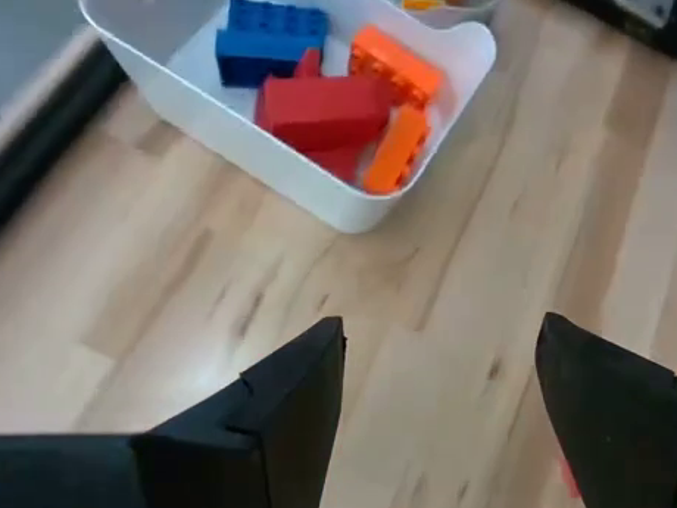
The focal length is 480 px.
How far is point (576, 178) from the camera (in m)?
0.361
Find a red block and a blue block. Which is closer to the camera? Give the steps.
Red block: pixel (325, 114), depth ≈ 26.1 cm
Blue block: pixel (274, 31), depth ≈ 31.1 cm
Compare the depths: 26.1 < 31.1
Closer to the camera: red block
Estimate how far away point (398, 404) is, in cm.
28.9
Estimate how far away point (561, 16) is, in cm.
40.5
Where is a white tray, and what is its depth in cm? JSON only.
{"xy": [156, 27], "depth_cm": 28.9}
